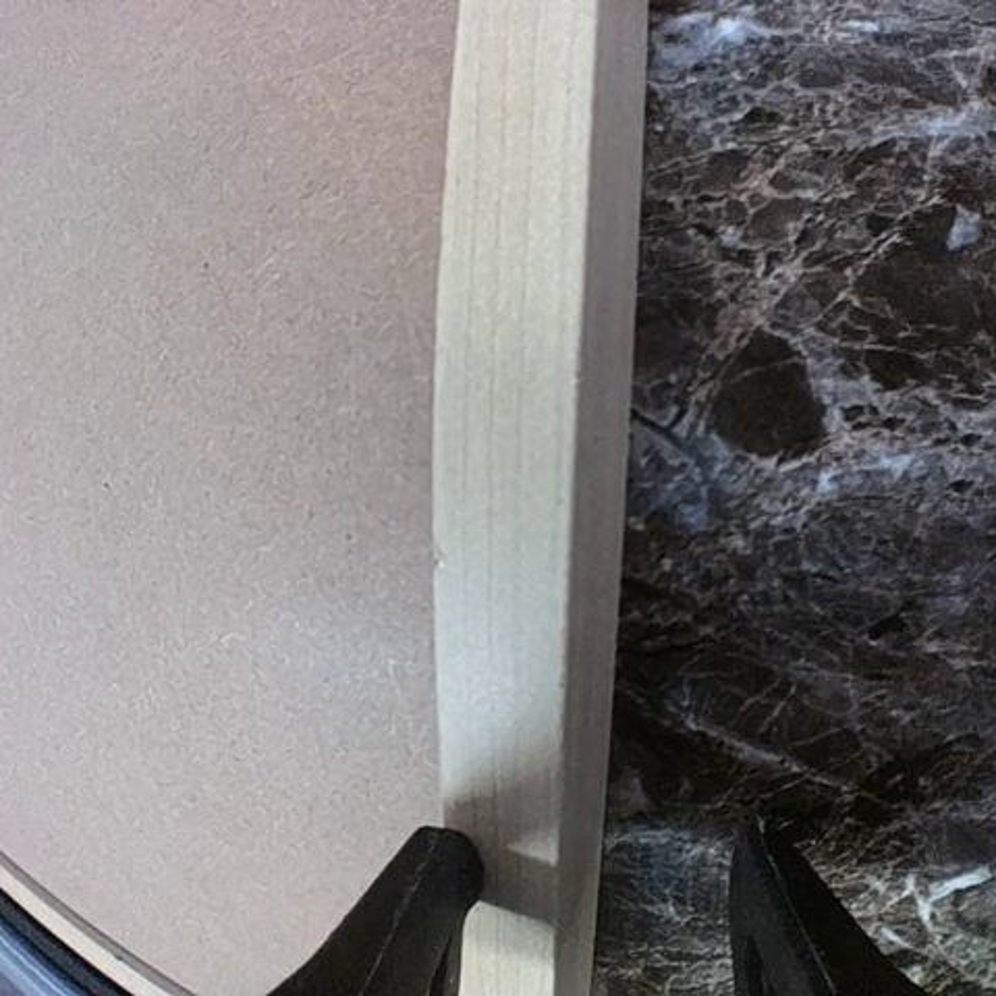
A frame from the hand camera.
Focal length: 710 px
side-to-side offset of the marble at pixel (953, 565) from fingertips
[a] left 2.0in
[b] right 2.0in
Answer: [b] right 2.0in
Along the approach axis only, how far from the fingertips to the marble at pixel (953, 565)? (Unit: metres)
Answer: 0.017m
